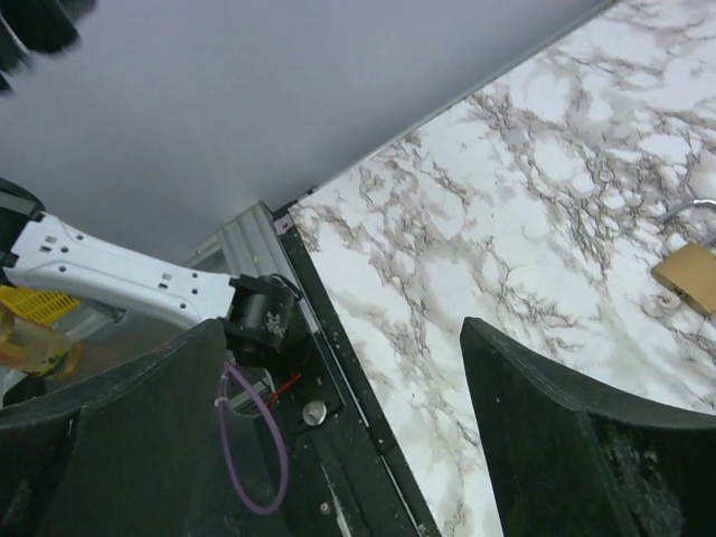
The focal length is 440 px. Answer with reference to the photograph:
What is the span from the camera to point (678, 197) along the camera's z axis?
1.615 feet

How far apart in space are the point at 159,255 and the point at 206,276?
0.341 meters

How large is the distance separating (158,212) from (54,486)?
67.5 centimetres

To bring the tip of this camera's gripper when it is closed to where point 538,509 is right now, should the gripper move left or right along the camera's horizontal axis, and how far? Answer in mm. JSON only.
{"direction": "right", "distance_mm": 42}

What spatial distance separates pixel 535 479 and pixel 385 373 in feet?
1.421

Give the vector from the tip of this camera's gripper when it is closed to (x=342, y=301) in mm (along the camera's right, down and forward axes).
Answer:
(-18, 21, 438)

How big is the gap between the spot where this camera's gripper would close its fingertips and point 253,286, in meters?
0.326

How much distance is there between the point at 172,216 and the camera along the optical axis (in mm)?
694

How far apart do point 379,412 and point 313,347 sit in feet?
0.395

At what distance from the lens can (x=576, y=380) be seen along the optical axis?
9.0 centimetres

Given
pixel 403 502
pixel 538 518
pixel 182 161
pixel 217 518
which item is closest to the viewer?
pixel 538 518

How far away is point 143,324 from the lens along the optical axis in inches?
27.44

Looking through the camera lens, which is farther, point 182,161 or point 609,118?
point 182,161

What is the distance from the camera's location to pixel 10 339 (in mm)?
618

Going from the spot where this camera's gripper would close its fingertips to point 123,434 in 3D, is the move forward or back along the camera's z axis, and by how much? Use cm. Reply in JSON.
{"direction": "back", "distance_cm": 6.3}

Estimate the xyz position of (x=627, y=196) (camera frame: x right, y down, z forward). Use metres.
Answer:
(0.315, -0.088, 0.516)

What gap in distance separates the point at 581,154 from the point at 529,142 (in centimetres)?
7.1

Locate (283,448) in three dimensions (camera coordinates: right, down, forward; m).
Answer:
(-0.089, 0.204, 0.503)

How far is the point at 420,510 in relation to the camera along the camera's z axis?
433 millimetres

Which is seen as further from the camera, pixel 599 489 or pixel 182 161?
pixel 182 161

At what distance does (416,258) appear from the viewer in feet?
1.901

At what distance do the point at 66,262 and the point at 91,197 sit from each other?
268mm

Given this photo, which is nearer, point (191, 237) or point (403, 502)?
point (403, 502)

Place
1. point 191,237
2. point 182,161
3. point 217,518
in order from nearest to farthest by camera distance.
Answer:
point 217,518 → point 182,161 → point 191,237

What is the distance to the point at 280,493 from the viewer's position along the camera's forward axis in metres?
0.480

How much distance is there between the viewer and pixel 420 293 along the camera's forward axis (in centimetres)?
55.1

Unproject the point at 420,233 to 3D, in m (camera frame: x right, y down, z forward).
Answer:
(0.080, -0.051, 0.597)
